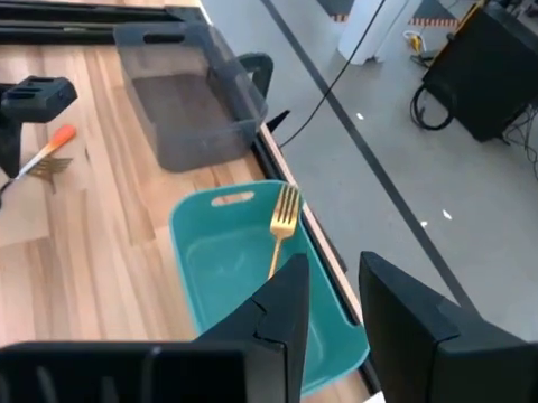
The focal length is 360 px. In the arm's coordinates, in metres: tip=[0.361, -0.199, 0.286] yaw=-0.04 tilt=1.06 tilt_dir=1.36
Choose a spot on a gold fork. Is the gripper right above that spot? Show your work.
Gold fork: at (283, 215)
Going straight down, the gripper lands: below the picture
Error right in the picture ≈ 0.034 m
Error up in the picture ≈ 0.182 m
Picture right, in the arm's axes = (cos(yaw), sin(yaw)) = (cos(-0.04), sin(-0.04)) = (0.999, -0.040)
Picture up, in the arm's axes = (-sin(yaw), cos(yaw)) = (0.040, 0.999)
Move = error right × picture right + error up × picture up = 0.034 × (0.999, -0.040) + 0.182 × (0.040, 0.999) = (0.041, 0.180) m
New position = tip + move = (0.361, -0.199) + (0.041, 0.180) = (0.402, -0.019) m
Length of the move = √(0.041² + 0.180²) = 0.185 m
Lined up (within 0.02 m)? 0.185 ≥ 0.02, so no
